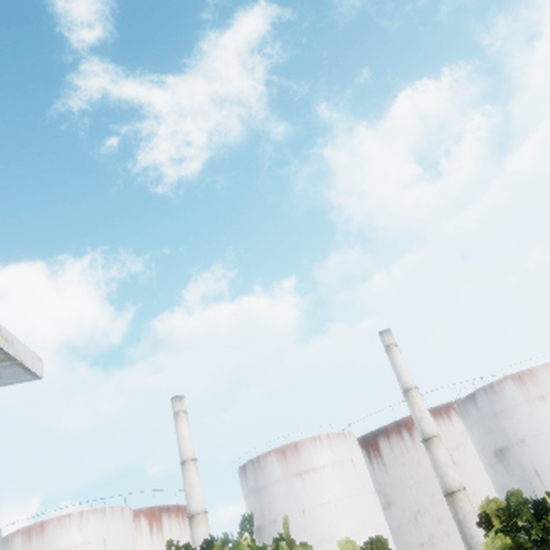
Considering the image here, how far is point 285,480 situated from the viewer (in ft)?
184

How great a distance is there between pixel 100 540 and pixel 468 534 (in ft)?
111

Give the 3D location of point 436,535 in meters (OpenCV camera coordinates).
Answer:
(23.10, 36.26, 88.81)

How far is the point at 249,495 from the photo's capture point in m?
58.7

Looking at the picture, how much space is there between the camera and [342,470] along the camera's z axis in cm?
5703

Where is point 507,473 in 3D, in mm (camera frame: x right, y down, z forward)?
(22415, 18290, 58665)

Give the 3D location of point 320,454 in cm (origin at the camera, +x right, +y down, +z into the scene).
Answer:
(414, 1648, 5694)

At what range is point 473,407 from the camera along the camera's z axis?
2422 inches

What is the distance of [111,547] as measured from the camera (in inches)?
2240

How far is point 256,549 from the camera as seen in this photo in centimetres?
3042

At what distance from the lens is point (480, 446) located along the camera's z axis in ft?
202

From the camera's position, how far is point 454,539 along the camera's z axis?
8770cm

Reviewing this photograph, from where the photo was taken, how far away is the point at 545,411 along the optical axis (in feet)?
188

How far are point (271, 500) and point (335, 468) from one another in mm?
6763
